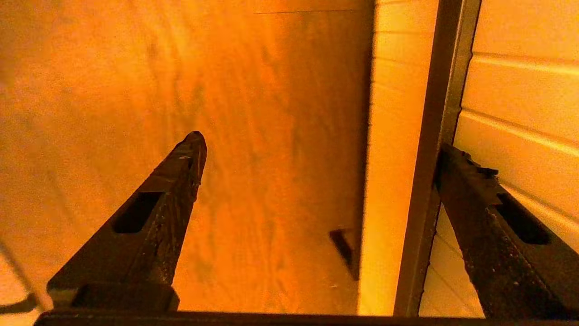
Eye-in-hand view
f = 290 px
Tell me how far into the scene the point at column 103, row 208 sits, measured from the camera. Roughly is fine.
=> 38 centimetres
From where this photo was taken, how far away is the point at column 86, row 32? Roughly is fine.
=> 30 centimetres
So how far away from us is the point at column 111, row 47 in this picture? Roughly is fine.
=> 31 centimetres
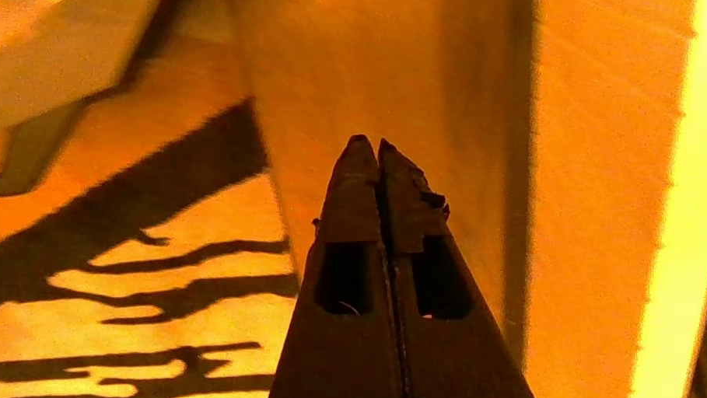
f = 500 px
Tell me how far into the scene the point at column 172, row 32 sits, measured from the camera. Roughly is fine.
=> 54 centimetres
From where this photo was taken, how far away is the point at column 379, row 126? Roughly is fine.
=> 58 centimetres
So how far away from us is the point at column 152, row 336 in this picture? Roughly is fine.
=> 72 centimetres
